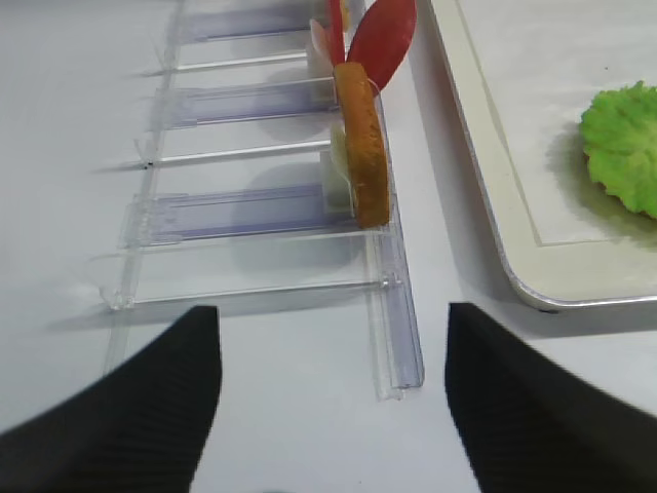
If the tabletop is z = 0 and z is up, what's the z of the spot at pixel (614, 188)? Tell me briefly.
Measured up from the tabletop, the spot at pixel (614, 188) is at 0.8in.

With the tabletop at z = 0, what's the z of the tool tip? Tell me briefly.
To bring its tips level with the tabletop, the hand must descend 6.4in.

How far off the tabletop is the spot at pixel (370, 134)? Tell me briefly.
Relative to the tabletop, the height of the spot at pixel (370, 134) is 3.6in.

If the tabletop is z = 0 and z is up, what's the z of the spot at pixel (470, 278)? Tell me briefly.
Relative to the tabletop, the height of the spot at pixel (470, 278) is 0.0in.

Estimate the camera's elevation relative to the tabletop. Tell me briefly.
The camera is 11.0in above the tabletop.

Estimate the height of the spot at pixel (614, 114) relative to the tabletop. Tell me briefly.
The spot at pixel (614, 114) is 0.9in above the tabletop.

